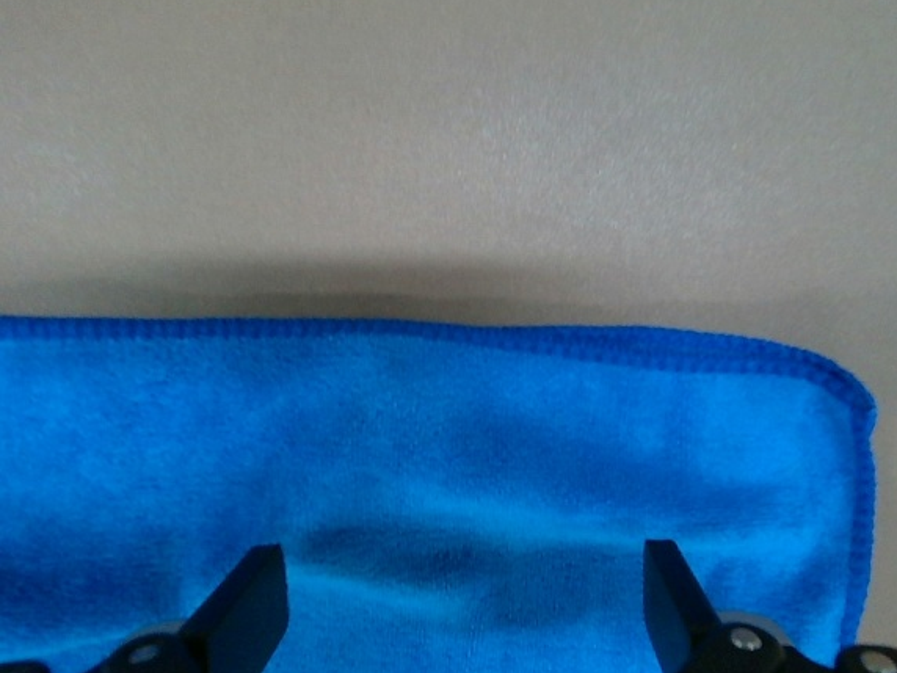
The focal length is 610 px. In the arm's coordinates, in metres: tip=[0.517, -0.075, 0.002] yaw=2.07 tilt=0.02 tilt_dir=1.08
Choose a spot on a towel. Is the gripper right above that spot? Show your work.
Towel: pixel (471, 443)
Spot straight below the gripper: (465, 554)
Offset right in the picture ≈ 0.002 m
Offset up in the picture ≈ 0.033 m
Picture right, in the arm's axes = (cos(yaw), sin(yaw)) = (cos(2.07), sin(2.07)) = (-0.479, 0.878)
Picture up, in the arm's axes = (-sin(yaw), cos(yaw)) = (-0.878, -0.479)
Move = offset right · picture right + offset up · picture up = 0.002 · (-0.479, 0.878) + 0.033 · (-0.878, -0.479) = (-0.030, -0.014) m
Goal = tip + move = (0.517, -0.075) + (-0.030, -0.014) = (0.487, -0.089) m
Distance to move = √((-0.030)² + (-0.014)²) = 0.033 m
Lined up (within 0.02 m)? 0.033 ≥ 0.02, so no
